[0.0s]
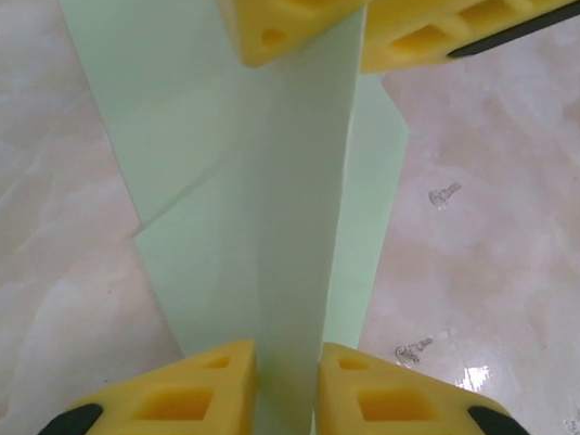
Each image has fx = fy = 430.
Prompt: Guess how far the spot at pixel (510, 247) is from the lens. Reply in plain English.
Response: The camera is 0.144 m from the spot at pixel (510, 247).

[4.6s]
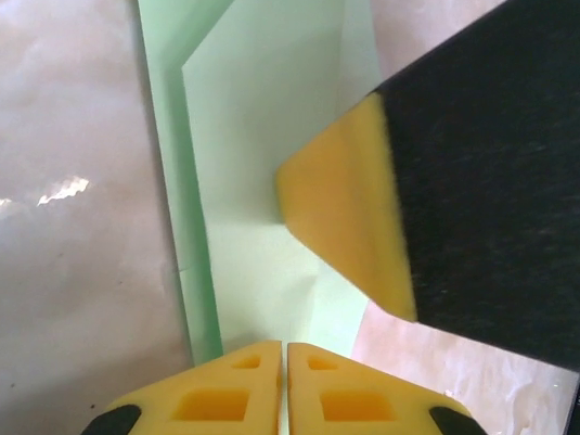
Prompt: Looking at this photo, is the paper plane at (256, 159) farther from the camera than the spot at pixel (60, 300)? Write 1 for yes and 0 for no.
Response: 1

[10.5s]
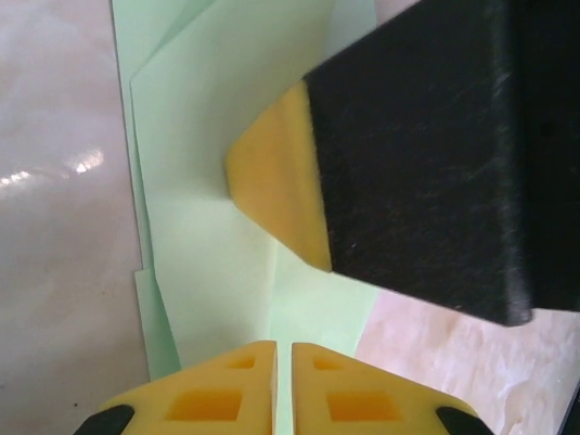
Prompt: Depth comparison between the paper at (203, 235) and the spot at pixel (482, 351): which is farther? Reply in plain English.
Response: I think the spot at pixel (482, 351).

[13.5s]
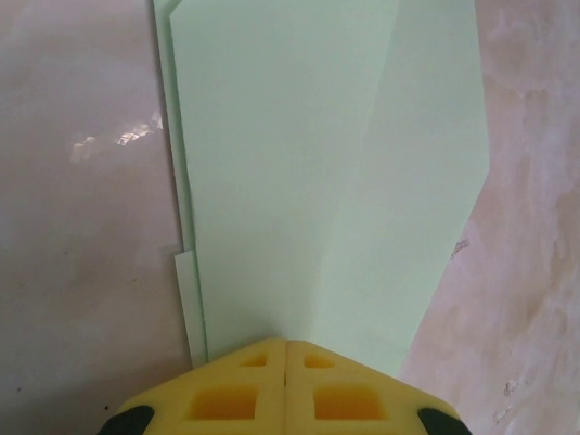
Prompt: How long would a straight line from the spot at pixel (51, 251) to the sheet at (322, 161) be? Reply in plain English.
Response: I get 0.056 m.

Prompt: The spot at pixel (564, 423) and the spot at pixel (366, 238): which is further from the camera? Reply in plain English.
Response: The spot at pixel (564, 423), by depth.

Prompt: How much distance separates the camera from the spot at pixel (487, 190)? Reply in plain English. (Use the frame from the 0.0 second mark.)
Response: About 0.150 m.

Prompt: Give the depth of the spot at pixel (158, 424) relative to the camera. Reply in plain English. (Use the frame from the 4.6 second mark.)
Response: About 0.060 m from the camera.

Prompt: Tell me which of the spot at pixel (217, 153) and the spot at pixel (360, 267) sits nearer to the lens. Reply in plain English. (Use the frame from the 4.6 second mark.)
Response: It's the spot at pixel (360, 267).

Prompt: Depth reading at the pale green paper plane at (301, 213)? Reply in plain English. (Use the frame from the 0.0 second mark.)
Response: 0.092 m from the camera.

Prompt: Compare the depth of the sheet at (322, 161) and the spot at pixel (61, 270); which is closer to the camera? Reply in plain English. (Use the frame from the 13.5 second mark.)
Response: The spot at pixel (61, 270) is closest.

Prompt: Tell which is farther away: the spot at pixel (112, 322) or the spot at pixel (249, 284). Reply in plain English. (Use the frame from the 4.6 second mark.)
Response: I think the spot at pixel (249, 284).

